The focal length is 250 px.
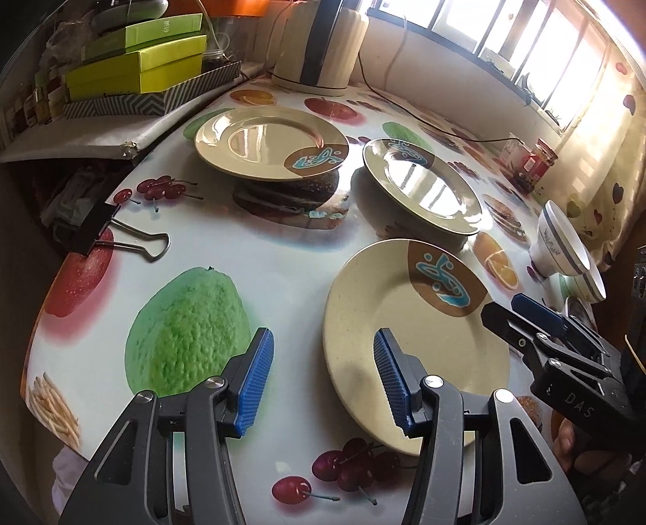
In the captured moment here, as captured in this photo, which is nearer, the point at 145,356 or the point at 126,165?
the point at 145,356

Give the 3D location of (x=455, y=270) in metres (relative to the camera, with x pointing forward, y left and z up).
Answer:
(0.175, -0.105, 0.001)

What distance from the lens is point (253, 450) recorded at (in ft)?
0.31

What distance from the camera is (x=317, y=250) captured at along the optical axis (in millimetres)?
168

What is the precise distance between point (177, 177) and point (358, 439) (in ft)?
0.75

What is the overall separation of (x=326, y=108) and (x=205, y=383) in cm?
37.2

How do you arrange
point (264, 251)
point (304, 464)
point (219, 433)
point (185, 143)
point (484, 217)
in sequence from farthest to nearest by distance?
point (484, 217) > point (185, 143) > point (264, 251) > point (304, 464) > point (219, 433)

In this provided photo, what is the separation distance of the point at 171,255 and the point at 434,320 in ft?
0.59

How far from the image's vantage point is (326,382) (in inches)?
4.83

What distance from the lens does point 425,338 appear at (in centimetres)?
14.7

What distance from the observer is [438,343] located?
0.15 meters

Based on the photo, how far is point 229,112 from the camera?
21.4 centimetres

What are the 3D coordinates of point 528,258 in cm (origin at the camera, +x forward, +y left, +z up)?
(25.0, -28.0, 1.8)

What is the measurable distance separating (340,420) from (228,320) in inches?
3.16

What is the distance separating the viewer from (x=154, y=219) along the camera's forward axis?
14.8 centimetres

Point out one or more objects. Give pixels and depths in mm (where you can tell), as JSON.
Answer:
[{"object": "smaller bowl", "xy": [589, 284]}, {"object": "large white bowl", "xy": [559, 246]}, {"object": "binder clip", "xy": [116, 238], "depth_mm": 133}]

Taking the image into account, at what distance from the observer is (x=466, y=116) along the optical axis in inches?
19.73

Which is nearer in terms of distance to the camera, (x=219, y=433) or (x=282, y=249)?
(x=219, y=433)
